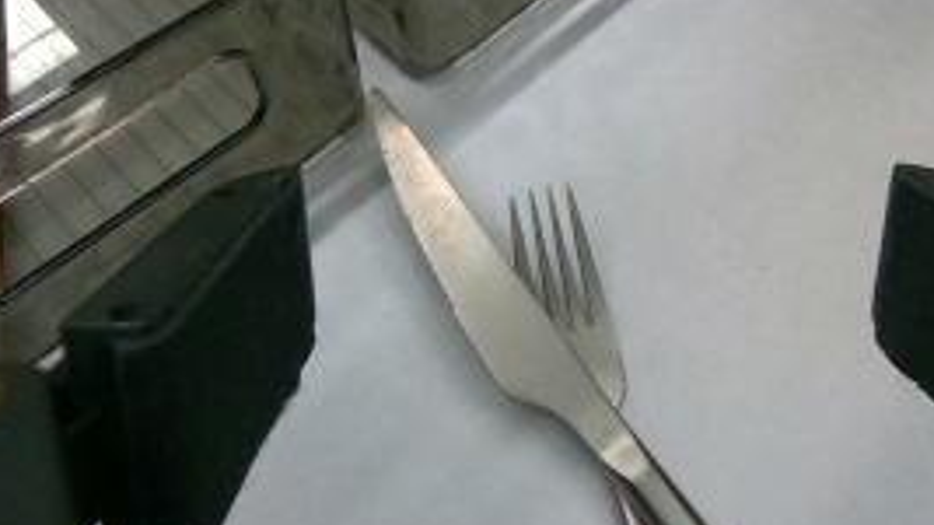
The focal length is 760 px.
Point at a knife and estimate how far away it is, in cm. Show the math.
Position in the image: (522, 348)
Endpoints: (494, 377), (558, 329)
Size in the image = sqrt((558 - 494)^2 + (377 - 329)^2) = 80 px
Actual size ≈ 2.1 cm
Distance = focal length * actual size / size in the image = 760 * 2.1 / 80 = 19.9 cm
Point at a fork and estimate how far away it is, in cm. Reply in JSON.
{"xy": [575, 302], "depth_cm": 21.3}
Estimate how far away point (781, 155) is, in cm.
24.5
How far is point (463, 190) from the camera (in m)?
0.233
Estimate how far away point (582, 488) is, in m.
0.189
